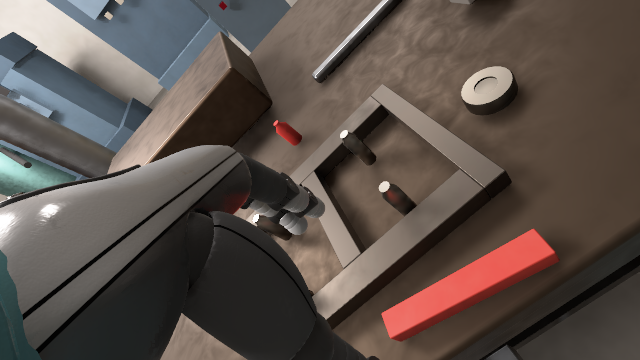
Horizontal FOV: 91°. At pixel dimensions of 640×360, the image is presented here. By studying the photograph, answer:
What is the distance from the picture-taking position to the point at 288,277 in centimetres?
8.9

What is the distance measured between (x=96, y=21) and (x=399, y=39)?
20.021 ft

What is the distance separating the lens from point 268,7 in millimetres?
2832

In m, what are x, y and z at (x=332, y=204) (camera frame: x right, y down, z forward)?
(0.023, 0.046, 0.595)

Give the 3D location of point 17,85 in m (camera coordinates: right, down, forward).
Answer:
(-4.718, -1.474, 4.961)

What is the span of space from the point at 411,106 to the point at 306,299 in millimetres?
547

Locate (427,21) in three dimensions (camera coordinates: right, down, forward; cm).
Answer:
(24.8, -36.5, 73.3)

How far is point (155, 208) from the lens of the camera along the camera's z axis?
72mm

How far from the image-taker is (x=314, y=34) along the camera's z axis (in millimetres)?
1112

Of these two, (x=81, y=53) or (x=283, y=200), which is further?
(x=81, y=53)

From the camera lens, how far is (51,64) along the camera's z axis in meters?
5.63

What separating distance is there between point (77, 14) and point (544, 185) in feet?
21.66

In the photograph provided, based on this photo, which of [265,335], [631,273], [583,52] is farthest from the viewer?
[631,273]

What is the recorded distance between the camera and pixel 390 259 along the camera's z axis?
18.19 inches

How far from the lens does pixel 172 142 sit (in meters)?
1.02

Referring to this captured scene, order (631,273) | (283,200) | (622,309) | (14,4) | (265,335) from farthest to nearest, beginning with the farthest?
(14,4) → (622,309) → (631,273) → (283,200) → (265,335)

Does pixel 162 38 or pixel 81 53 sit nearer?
pixel 162 38

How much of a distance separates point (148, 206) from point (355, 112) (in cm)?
64.3

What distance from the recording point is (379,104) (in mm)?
646

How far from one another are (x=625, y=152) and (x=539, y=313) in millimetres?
216

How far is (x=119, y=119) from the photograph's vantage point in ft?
19.74

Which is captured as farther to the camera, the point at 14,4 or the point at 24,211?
the point at 14,4

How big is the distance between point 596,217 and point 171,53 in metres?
6.48
